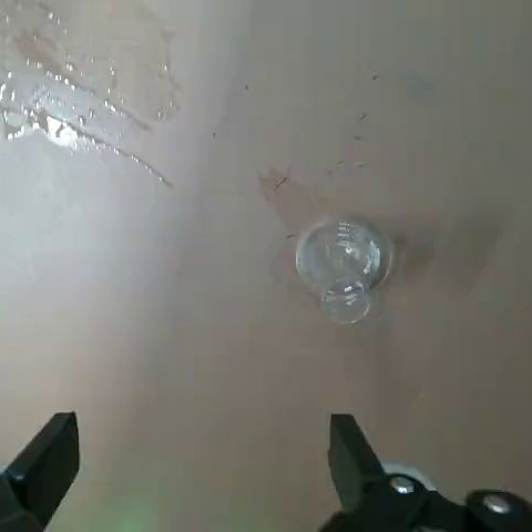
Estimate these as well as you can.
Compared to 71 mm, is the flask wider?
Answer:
yes
